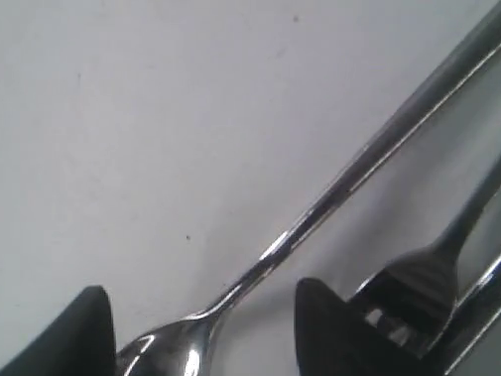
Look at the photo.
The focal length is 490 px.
Input: Sideways move to line up with the spoon near (165,364), please. Report lengths in inches.
Output: Roughly 0.3 inches left.
Input: To aim at the spoon near (165,364), must I shift up or down in what my camera sees?
Output: Should be down.
Input: Would the spoon near (165,364) remain out ahead of the end effector after it moves 2 inches forward? Write 1 for yes and 0 for no.
Output: 0
